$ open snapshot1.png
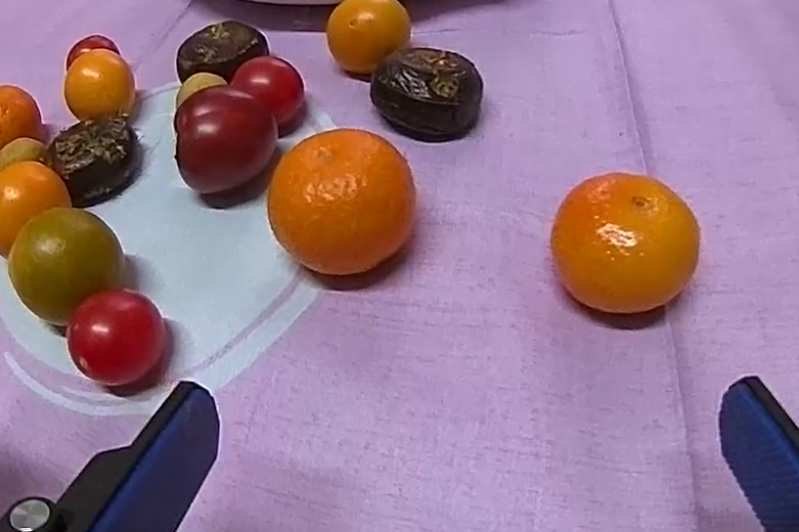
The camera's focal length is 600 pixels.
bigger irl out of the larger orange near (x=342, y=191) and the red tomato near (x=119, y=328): the larger orange
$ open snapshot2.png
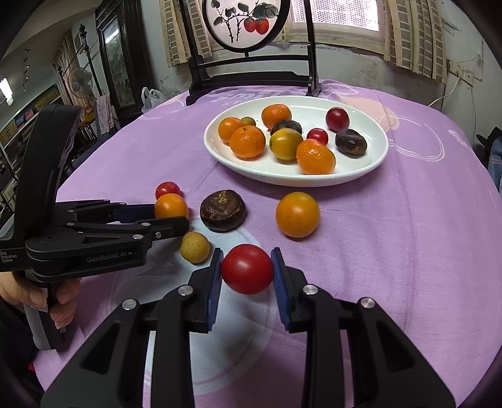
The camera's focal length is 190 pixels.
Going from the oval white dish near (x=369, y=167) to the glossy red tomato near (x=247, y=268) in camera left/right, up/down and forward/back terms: 12 centimetres to the left, 7 centimetres down and 6 centimetres back.
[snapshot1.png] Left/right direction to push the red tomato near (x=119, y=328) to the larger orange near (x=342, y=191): right.
